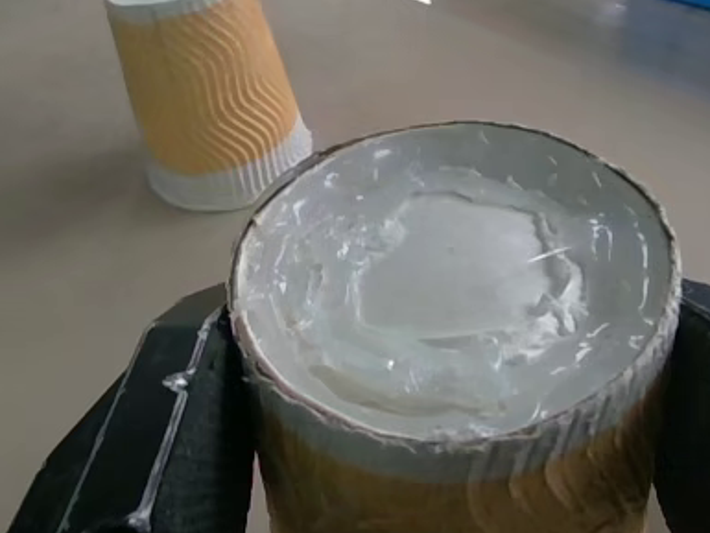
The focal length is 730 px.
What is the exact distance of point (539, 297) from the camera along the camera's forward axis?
8.2 centimetres

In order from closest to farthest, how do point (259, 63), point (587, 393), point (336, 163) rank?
1. point (587, 393)
2. point (336, 163)
3. point (259, 63)

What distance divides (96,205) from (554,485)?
10.50 inches

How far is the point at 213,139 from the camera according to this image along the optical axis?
0.944 ft

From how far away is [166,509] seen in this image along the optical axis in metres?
0.064

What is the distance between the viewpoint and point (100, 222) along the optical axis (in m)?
0.293

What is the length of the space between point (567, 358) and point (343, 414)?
0.023m

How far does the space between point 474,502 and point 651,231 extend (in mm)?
39

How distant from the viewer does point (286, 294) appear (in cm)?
8.5

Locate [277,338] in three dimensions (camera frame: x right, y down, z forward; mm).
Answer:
(-8, 8, 80)

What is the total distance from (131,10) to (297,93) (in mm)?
101

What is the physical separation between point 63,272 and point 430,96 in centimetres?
17.1

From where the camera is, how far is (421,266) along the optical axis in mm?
88

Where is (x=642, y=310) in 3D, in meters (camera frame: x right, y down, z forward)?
(0.031, 0.005, 0.078)

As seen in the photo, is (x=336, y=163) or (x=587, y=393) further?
(x=336, y=163)

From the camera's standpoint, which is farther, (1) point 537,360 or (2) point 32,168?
(2) point 32,168

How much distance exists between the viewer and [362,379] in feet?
0.246

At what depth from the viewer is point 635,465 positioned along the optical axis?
0.262ft

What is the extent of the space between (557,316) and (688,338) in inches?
0.60

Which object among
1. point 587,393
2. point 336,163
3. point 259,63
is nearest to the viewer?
point 587,393

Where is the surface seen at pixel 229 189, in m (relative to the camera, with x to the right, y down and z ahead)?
(-0.050, -0.031, 0.292)

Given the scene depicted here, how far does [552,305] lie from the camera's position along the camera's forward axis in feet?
0.265

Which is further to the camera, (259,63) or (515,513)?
(259,63)
